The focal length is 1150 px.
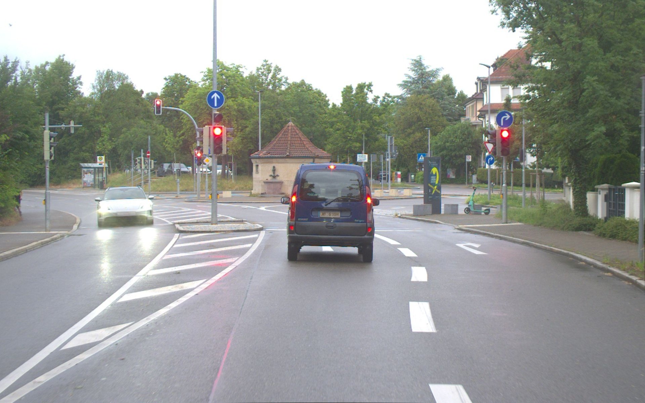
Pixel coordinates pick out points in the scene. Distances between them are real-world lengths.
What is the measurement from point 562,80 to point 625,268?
1638 cm

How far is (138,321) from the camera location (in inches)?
492

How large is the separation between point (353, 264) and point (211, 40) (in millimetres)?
18266

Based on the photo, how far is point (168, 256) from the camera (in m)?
23.2

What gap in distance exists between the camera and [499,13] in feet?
115

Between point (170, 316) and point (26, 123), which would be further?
point (26, 123)

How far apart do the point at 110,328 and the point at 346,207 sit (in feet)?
30.4

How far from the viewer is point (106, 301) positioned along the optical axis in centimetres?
1493

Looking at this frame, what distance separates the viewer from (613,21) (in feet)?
106

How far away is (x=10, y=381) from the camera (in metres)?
9.01

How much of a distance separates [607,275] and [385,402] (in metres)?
11.6

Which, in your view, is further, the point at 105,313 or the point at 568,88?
the point at 568,88

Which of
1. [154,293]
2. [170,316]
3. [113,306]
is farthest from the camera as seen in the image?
[154,293]

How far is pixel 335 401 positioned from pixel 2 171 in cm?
3662

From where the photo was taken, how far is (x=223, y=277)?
1771 centimetres

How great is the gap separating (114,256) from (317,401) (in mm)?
15931

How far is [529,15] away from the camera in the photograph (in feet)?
106

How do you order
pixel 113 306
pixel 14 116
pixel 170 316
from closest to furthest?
1. pixel 170 316
2. pixel 113 306
3. pixel 14 116

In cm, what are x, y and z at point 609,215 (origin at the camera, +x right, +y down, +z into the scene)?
(815, 51, 3239)

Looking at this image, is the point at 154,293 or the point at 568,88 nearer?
the point at 154,293

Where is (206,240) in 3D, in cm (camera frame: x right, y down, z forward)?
(-282, 106, 2838)

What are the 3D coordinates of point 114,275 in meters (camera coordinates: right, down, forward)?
(-3.36, 1.27, 18.81)

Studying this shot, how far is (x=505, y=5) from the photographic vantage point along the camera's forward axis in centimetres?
3238
